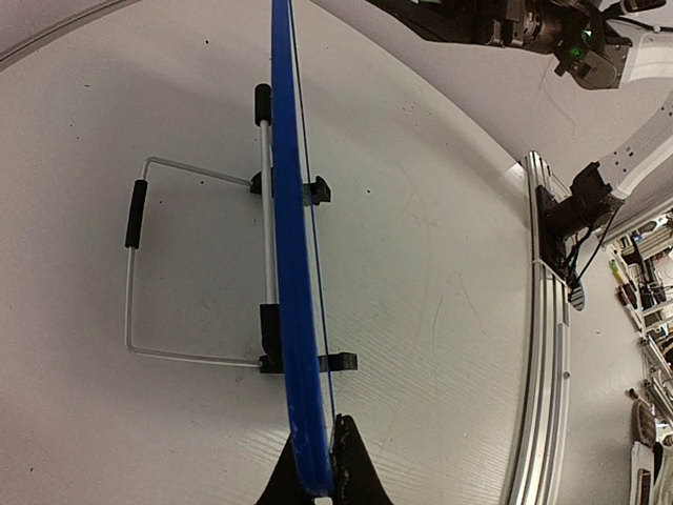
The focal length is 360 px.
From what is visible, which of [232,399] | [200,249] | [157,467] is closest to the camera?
[157,467]

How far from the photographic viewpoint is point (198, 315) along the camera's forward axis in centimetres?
25.1

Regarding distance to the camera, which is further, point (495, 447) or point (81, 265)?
point (495, 447)

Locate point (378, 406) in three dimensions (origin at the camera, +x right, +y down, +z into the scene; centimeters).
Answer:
(4.3, 13.7, 28.3)

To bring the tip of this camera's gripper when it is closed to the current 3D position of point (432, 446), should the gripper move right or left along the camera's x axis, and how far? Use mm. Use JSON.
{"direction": "right", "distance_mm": 97}

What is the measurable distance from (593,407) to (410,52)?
710mm

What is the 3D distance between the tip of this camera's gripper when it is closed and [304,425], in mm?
43

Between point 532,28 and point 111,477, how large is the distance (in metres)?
0.47

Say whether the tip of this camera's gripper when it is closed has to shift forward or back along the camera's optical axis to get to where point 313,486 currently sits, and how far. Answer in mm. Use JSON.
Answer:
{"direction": "back", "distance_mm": 35}

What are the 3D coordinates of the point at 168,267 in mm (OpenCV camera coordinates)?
(-122, 17, 256)

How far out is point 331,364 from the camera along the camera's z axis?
0.26m

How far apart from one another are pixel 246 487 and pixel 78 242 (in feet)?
0.72

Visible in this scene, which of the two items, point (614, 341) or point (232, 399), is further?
point (614, 341)

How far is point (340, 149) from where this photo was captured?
405mm

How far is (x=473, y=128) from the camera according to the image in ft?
2.02

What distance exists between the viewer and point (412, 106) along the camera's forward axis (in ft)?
1.76

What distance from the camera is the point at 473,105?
2.106 ft

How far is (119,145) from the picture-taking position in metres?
0.28

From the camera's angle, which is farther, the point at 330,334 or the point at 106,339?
the point at 330,334

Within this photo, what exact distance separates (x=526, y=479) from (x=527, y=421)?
72 mm

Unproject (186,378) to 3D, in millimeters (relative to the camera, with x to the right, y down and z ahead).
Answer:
(-99, 93, 227)

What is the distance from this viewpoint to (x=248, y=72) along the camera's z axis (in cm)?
39.7

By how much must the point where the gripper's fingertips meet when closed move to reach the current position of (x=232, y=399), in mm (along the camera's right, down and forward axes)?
(-68, 58, 142)

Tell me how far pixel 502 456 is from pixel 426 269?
0.23m

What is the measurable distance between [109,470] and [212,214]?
217 millimetres

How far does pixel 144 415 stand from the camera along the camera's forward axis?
201 millimetres

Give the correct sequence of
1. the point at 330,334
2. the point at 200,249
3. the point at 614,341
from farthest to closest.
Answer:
the point at 614,341 > the point at 330,334 > the point at 200,249
